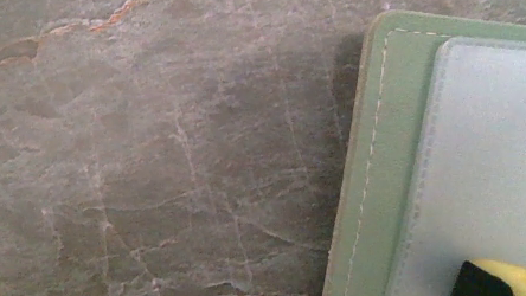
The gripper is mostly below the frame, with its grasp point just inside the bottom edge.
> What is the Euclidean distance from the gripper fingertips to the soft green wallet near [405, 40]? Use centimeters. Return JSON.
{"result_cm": 6.1}
